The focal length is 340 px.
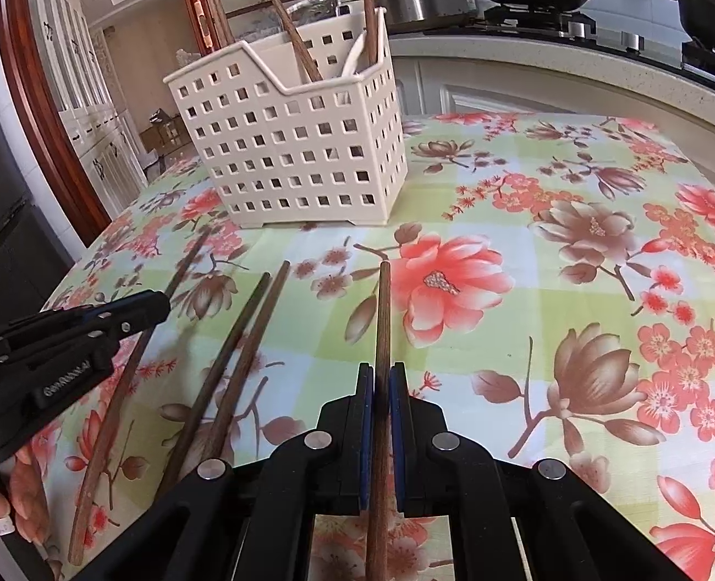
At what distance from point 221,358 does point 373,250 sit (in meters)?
0.117

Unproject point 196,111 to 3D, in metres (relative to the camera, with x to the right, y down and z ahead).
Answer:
(-0.119, -0.129, 0.202)

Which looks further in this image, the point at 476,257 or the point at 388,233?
the point at 388,233

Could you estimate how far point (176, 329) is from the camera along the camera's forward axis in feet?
0.699

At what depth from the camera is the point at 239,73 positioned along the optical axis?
0.175 metres

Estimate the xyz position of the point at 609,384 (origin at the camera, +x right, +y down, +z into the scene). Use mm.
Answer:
(114, 44, 120)

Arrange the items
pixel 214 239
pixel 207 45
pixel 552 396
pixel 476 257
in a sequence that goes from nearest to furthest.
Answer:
1. pixel 552 396
2. pixel 476 257
3. pixel 214 239
4. pixel 207 45

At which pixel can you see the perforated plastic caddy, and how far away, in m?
(296, 143), 0.205 m

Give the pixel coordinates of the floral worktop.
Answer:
[571, 314]

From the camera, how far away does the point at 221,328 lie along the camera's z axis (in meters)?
0.203

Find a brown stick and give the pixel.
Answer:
(383, 314)

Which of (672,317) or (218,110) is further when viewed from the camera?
(218,110)

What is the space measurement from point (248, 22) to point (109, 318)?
4938 millimetres

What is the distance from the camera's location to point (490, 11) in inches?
21.45

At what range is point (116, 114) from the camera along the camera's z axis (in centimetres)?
241.2

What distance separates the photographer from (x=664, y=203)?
191mm

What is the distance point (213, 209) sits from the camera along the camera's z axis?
33.5 centimetres

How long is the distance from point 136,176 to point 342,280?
3308 millimetres

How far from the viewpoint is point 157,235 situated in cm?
33.4

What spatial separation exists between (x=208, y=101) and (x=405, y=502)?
0.820ft
